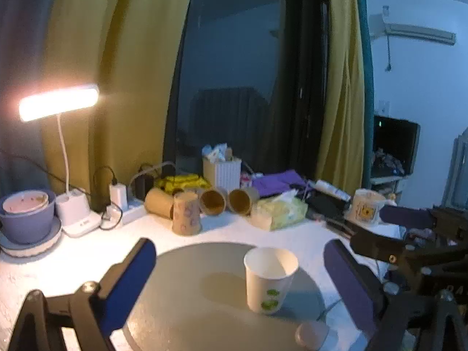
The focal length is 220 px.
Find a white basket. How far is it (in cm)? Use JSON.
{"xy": [224, 174], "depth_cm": 67.5}
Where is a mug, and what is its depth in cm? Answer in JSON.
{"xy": [367, 202], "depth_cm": 52.5}
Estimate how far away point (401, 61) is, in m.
1.475
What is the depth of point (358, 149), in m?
1.128
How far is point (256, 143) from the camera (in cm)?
112.2
